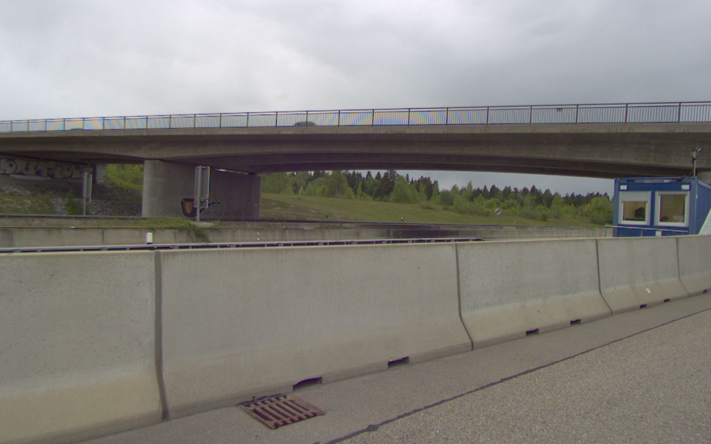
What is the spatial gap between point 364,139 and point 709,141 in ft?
67.7

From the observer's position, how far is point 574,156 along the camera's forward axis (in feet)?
105

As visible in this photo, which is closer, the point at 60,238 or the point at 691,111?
the point at 60,238

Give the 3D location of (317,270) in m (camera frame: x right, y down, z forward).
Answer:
(-0.35, 0.43, 4.48)

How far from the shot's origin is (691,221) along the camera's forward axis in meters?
18.0

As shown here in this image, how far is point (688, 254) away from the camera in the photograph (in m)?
10.9

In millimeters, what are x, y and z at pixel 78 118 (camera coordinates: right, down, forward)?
(-25534, -9155, 42470)

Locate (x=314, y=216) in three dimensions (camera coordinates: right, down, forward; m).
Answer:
(-5.34, -0.70, 62.36)

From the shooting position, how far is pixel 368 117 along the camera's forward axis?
111 feet

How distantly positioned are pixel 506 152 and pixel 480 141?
1.83m

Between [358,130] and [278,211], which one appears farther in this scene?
[278,211]

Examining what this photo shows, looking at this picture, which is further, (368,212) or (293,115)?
(368,212)

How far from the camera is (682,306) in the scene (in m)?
8.90

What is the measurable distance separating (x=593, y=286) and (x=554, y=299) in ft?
4.07

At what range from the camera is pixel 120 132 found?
40.7m

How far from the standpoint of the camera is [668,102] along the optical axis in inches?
1134

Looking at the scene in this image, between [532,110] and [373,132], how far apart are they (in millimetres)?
10024

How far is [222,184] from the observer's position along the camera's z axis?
155ft

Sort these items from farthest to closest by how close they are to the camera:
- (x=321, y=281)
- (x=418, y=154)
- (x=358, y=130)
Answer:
(x=418, y=154)
(x=358, y=130)
(x=321, y=281)

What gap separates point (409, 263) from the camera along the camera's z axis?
17.2ft

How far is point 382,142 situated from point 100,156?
33.4 metres

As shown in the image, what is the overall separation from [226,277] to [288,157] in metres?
40.5

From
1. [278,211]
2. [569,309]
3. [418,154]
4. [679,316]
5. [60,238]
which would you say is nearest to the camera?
[569,309]
